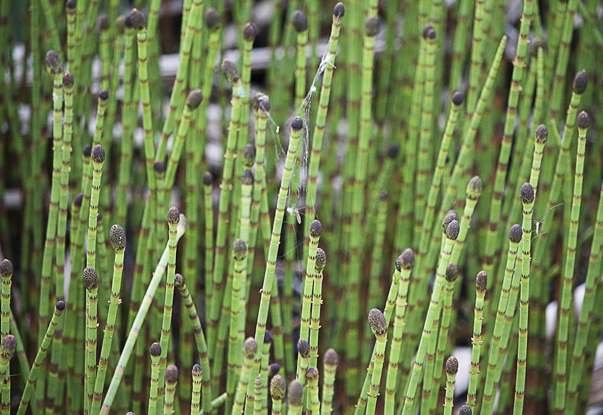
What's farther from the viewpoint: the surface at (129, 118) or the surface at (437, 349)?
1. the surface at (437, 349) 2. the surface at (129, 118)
2
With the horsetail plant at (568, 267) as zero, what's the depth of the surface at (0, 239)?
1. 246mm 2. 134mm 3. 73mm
1
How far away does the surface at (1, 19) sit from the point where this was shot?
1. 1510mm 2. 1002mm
2
